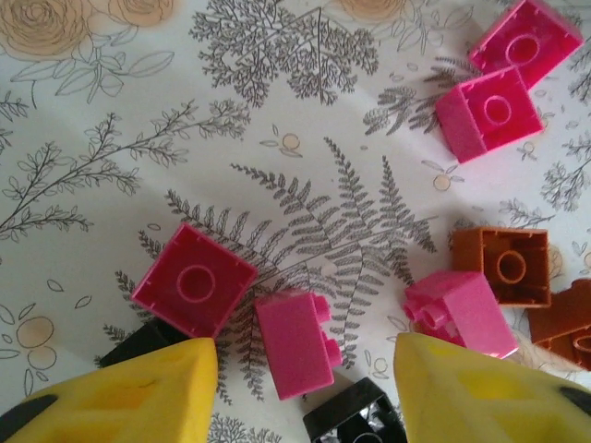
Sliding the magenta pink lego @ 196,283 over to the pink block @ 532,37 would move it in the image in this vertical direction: up.
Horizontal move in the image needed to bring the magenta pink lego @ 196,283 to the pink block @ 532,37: right.
